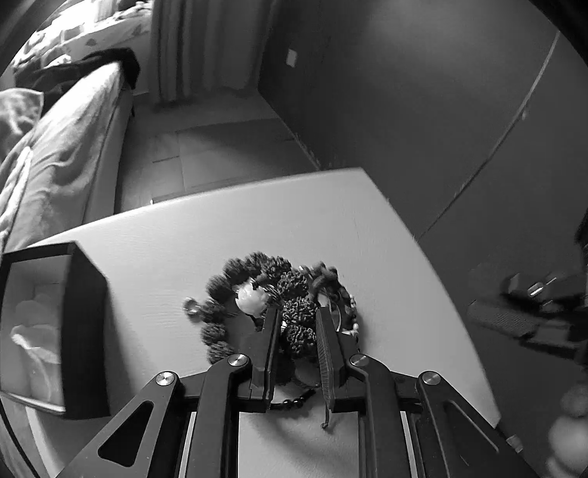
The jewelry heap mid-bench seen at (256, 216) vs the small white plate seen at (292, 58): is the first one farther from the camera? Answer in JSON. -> {"value": false}
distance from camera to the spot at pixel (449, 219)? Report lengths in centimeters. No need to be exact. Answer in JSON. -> {"value_cm": 51}
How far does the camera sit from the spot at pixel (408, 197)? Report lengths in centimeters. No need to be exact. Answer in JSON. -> {"value_cm": 62}
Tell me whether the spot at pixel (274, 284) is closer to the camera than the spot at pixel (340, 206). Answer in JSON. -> {"value": true}
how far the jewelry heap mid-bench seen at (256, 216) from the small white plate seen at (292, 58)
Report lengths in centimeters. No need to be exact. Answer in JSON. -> {"value_cm": 113}
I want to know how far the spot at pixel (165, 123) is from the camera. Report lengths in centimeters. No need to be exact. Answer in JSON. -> {"value_cm": 102}
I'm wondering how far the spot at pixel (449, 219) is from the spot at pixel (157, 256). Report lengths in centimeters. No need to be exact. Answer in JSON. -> {"value_cm": 61}
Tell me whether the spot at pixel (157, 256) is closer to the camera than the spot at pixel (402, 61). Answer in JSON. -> {"value": true}
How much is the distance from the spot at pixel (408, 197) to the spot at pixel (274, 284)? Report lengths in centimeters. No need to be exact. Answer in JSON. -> {"value_cm": 60}
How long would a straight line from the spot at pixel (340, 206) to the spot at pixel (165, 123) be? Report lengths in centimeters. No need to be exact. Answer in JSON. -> {"value_cm": 121}
